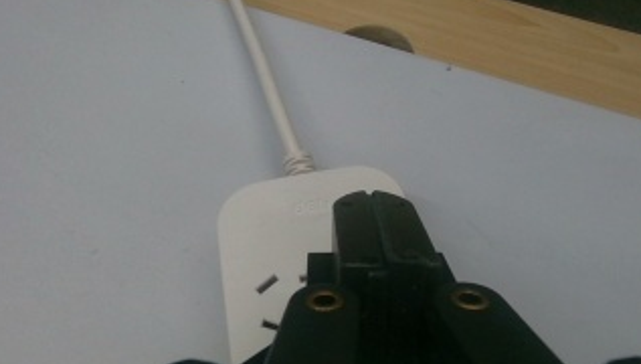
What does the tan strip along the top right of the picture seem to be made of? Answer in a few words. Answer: Light-coloured wood
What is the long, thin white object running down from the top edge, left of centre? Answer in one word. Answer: Cable
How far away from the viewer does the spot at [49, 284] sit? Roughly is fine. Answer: 17 centimetres
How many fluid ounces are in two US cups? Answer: There are 16 US fluid ounces in two US cups.
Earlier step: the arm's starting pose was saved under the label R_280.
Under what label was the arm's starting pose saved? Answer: The arm's starting pose was saved under the label R_280.
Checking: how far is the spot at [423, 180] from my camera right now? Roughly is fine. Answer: 20 centimetres
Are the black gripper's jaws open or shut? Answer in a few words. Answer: They are shut
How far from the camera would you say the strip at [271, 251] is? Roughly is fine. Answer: 15 centimetres
